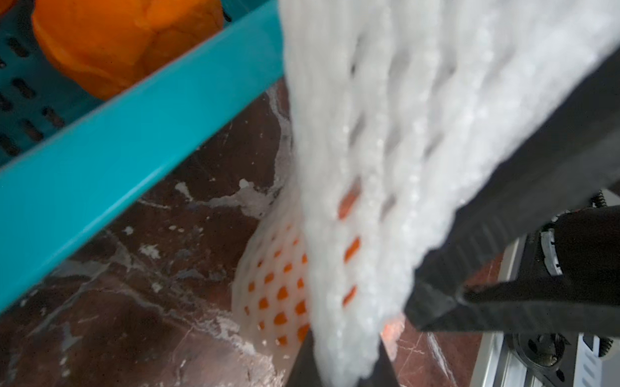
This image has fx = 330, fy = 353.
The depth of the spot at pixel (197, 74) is 3.0 inches.
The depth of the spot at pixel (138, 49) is 4.8 inches.
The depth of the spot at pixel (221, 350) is 6.6 inches.
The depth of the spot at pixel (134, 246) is 6.3 inches.
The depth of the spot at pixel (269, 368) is 6.8 inches.
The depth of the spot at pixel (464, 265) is 3.0 inches.
